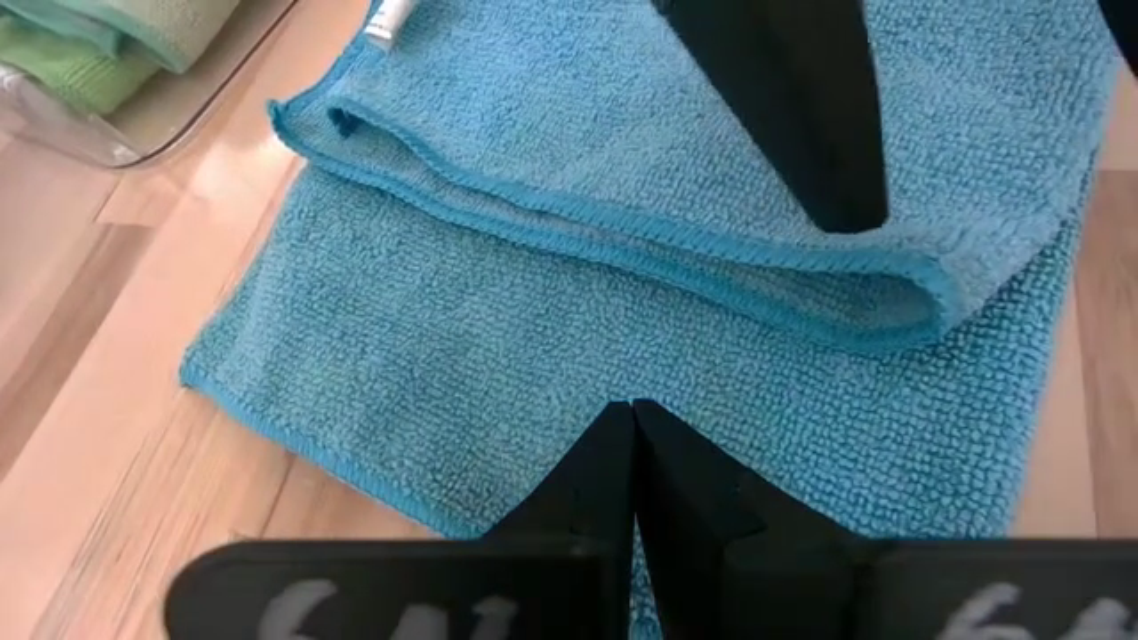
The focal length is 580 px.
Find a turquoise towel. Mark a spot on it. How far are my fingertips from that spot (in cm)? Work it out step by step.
Where the fingertips would meet: pixel (627, 426), depth ≈ 11.0 cm
Turquoise towel: pixel (587, 232), depth ≈ 13.9 cm
Forward = object depth − fingertip depth = 13.9 − 11.0 = 2.9 cm
Right of the fingertips ≈ -0.7 cm
Down from the fingertips ≈ -4.2 cm
Total distance = √(forward² + right² + down²) = √(2.9² + (-0.7)² + (-4.2)²) = 5.2 cm
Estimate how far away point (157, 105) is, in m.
0.239
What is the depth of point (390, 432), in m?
0.132
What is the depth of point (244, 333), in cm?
15.6
